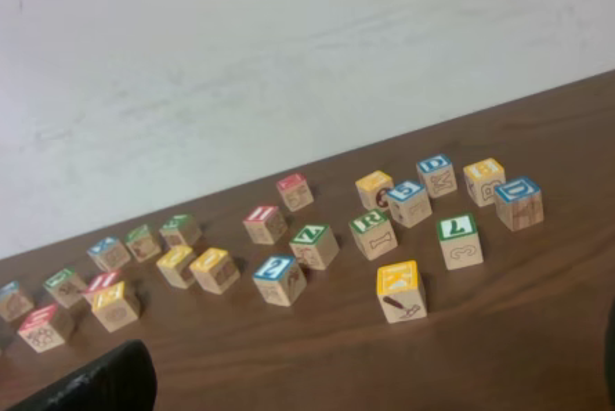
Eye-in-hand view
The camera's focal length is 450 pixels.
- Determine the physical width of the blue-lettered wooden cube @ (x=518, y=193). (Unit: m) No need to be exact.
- Around 0.04 meters.
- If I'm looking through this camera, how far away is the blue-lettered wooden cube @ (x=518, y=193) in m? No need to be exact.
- Around 0.37 meters.
